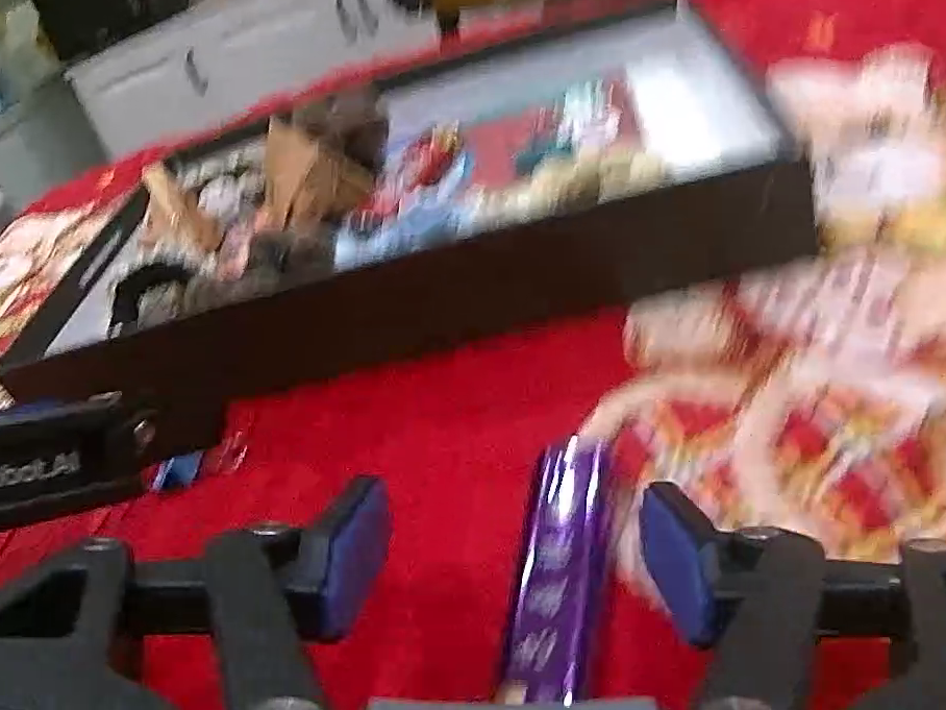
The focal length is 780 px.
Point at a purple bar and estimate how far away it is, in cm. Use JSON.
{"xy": [553, 607], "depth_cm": 15.2}
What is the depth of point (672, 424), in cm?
19.6
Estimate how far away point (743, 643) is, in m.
0.068
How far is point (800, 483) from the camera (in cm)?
16.5
